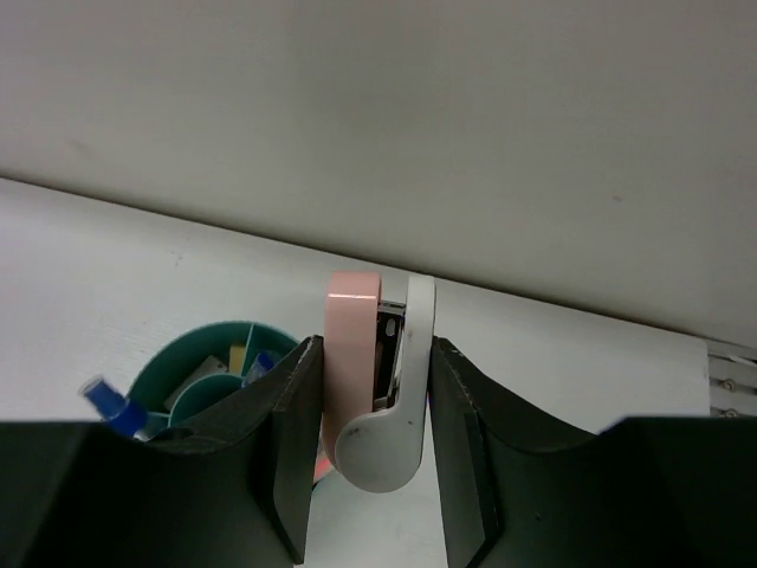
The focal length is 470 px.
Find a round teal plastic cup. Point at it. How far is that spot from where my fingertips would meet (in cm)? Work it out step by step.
Where the fingertips would meet: at (374, 347), depth ≈ 14.9 cm
Round teal plastic cup: at (211, 389), depth ≈ 31.1 cm
Ahead = object depth - fingertip depth = 31.1 - 14.9 = 16.2 cm
Right of the fingertips ≈ -10.9 cm
Down from the fingertips ≈ 5.1 cm
Distance = sqrt(ahead^2 + right^2 + down^2) = sqrt(16.2^2 + (-10.9)^2 + 5.1^2) = 20.2 cm
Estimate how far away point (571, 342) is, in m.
0.45
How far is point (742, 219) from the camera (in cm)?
30.6
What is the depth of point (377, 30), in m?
0.24
